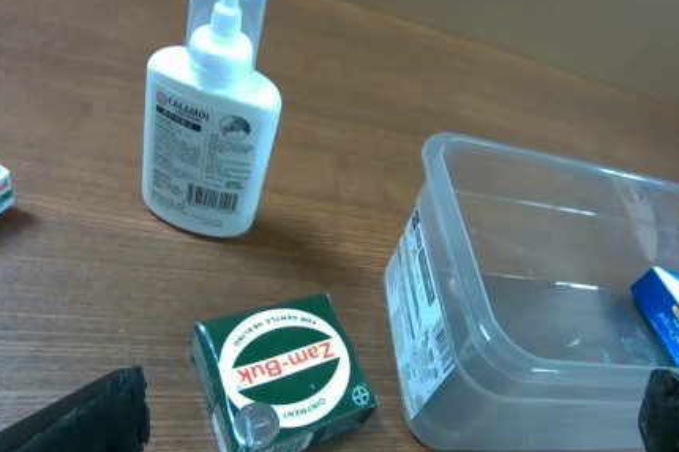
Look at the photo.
Suppose a hand presses on the camera-view left side of the bottle located at [212, 101] and shoves it sideways; will the bottle located at [212, 101] go toward the gripper or away from the gripper?
a. away from the gripper
b. toward the gripper
Answer:
b
Going by the picture, should the bottle located at [212, 101] be shifted right or left to make it more off-centre?
a. right
b. left
Answer:
b
